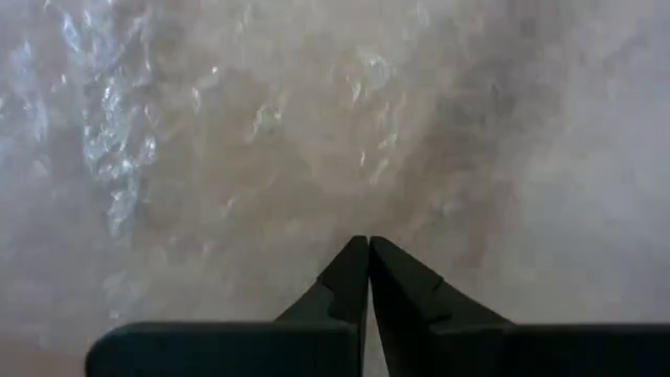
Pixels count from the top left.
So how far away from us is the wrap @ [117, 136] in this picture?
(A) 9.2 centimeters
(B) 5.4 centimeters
A
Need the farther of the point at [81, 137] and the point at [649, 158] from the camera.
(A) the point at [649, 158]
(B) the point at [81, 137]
A
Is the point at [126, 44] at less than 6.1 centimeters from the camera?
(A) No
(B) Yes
A
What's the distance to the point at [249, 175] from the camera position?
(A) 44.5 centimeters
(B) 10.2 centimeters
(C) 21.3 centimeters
B
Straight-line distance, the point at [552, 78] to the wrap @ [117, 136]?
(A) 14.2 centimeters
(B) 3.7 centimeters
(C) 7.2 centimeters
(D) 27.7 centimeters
A
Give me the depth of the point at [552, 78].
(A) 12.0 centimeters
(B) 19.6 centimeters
A
